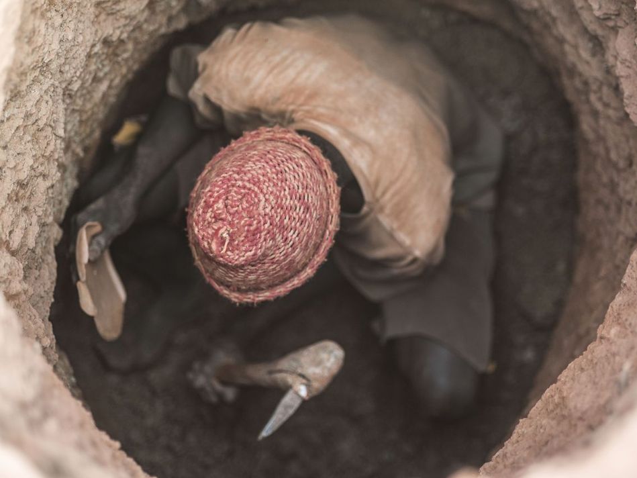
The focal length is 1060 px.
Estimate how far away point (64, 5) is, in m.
1.585
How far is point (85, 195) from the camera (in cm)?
187.7
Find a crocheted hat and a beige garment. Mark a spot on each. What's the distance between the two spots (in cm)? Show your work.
Crocheted hat: at (263, 215), depth ≈ 151.5 cm
Beige garment: at (357, 119), depth ≈ 173.3 cm
Difference in the image plane ≈ 20.9 cm
Depth difference = 173.3 - 151.5 = 21.8 cm
Distance = sqrt(difference in the image plane^2 + depth difference^2) = sqrt(20.9^2 + 21.8^2) = 30.2 cm
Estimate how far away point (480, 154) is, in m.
2.115
